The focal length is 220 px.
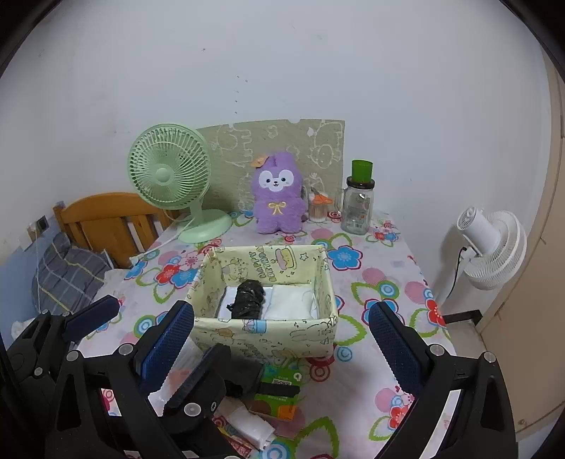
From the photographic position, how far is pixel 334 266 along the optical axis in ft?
1.49

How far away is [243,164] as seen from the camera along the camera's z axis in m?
0.62

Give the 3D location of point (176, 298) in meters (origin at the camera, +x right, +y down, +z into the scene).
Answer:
(-0.213, 0.115, 0.397)

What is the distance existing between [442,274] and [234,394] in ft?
3.10

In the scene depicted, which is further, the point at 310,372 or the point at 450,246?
the point at 450,246

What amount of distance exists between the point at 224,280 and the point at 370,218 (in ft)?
1.26

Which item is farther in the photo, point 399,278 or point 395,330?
point 399,278

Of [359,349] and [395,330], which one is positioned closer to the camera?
[395,330]

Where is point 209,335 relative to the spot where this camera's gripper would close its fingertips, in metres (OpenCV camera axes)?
(-0.093, 0.084, 0.121)

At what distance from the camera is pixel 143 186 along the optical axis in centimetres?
43.6

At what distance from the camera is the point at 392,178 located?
587mm

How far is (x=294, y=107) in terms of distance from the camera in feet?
1.68

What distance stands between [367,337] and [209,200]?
0.62 metres

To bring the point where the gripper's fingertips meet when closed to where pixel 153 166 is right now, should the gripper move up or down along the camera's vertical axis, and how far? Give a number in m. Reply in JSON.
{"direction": "up", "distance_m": 0.203}

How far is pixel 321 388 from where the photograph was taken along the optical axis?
0.24m

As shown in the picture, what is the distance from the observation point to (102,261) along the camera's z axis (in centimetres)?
78.8

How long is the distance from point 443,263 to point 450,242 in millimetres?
106

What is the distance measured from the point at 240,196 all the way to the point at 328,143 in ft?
1.04

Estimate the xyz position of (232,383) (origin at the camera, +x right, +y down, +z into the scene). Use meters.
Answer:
(-0.059, 0.173, 0.221)

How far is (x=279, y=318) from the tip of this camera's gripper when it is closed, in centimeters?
19.2

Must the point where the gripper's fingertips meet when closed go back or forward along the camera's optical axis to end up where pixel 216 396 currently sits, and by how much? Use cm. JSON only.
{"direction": "back", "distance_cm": 5.4}

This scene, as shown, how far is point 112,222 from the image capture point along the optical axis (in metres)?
0.75

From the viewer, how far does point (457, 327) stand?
946 millimetres

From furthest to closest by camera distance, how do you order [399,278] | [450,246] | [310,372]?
[450,246], [399,278], [310,372]

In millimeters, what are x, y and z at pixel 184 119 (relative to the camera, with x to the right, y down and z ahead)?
(-296, -375, 545)

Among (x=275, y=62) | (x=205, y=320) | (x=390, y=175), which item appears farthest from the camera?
(x=390, y=175)

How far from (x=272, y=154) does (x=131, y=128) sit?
52.2 cm
